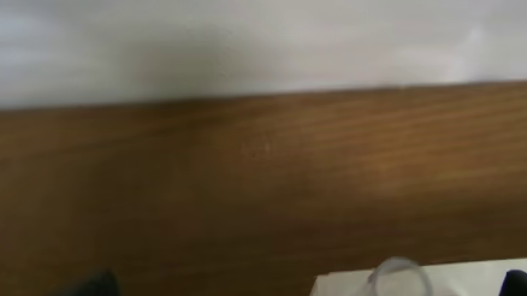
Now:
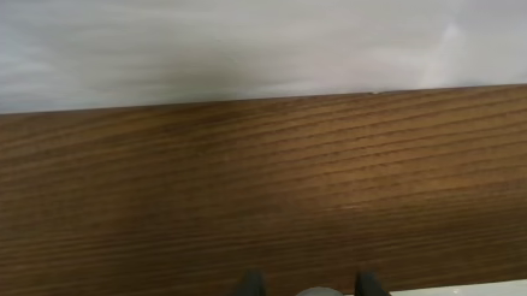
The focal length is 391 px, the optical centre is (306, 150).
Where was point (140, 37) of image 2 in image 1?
[194, 38]
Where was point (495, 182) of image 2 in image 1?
[512, 171]
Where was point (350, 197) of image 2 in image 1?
[381, 184]
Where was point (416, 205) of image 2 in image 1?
[441, 191]
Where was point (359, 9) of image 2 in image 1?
[394, 13]
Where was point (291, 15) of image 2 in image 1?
[333, 18]
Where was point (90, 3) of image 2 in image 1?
[155, 8]
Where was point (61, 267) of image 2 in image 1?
[127, 245]
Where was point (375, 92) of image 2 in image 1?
[402, 87]
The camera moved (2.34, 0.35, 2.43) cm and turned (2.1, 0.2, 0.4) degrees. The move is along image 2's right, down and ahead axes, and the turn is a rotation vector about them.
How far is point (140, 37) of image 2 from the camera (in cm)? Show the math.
Same point in image 1: (194, 38)
Lens distortion: small
With the camera's turn undone = (194, 38) rotated by (-2.1, -0.2, -0.4) degrees = (193, 54)
Parallax in x = 193 - 140 = 53 px
Pixels from centre = 193 - 306 = -113 px
Depth = (focal length · move right - pixels from centre · move ahead) / parallax = (391 · 2.34 - (-113) · 2.43) / 53 = (914.94 - (-274.59)) / 53 = 1189.53 / 53 = 22.4 cm
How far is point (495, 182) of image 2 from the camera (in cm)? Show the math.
Same point in image 1: (512, 171)
Lens distortion: small
With the camera's turn undone = (512, 171) rotated by (-2.1, -0.2, -0.4) degrees = (511, 184)
Parallax in x = 511 - 495 = 16 px
Pixels from centre = 511 - 306 = 205 px
Depth = (focal length · move right - pixels from centre · move ahead) / parallax = (391 · 2.34 - 205 · 2.43) / 16 = (914.94 - 498.15) / 16 = 416.79 / 16 = 26.0 cm
